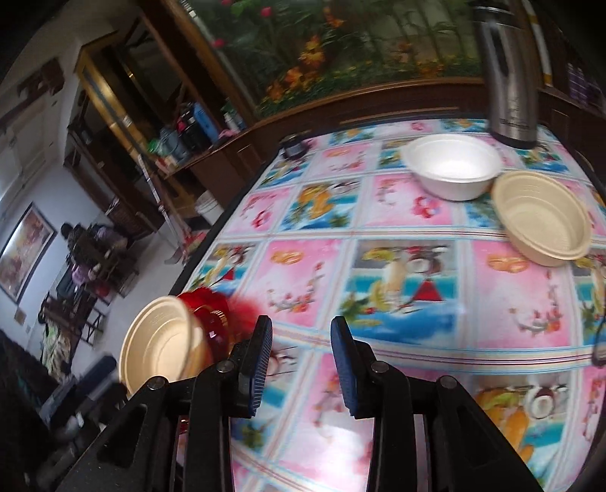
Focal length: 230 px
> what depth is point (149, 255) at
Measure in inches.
110.6
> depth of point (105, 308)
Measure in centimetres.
258.3
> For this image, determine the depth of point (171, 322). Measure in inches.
10.8
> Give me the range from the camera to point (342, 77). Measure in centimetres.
95.9
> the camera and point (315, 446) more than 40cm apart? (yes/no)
No.
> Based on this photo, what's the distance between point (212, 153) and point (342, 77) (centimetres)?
97.0
